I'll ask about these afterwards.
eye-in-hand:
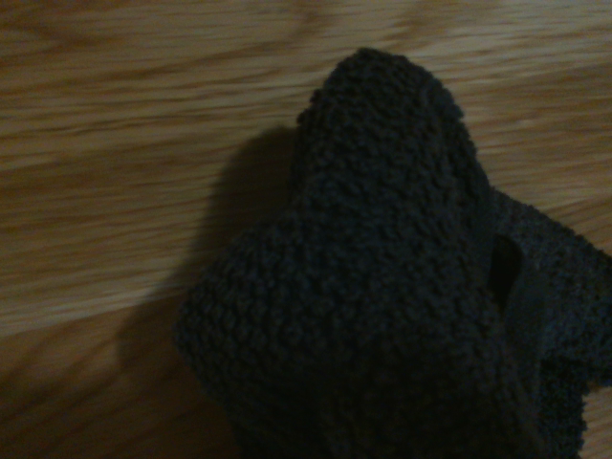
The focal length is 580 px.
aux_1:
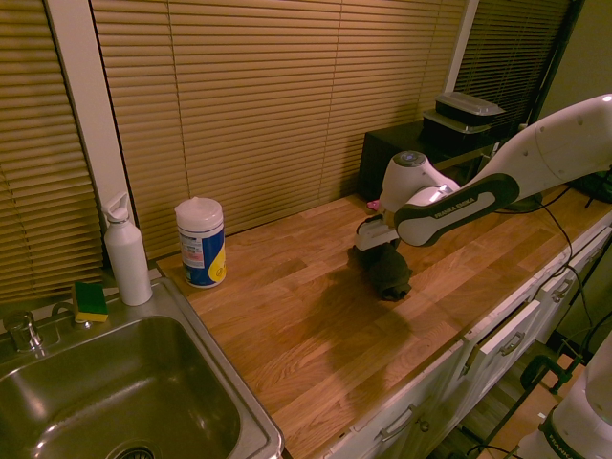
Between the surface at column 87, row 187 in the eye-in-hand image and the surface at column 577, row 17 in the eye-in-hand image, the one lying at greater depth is the surface at column 577, row 17 in the eye-in-hand image.
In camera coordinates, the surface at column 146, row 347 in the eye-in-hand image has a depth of 7.1 in.
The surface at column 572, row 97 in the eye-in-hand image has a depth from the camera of 8.9 in.
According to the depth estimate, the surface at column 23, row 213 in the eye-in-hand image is 7.2 in from the camera.
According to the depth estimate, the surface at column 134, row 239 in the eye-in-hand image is 7.4 in from the camera.
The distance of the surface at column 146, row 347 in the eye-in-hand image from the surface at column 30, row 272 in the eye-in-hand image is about 1.7 in.
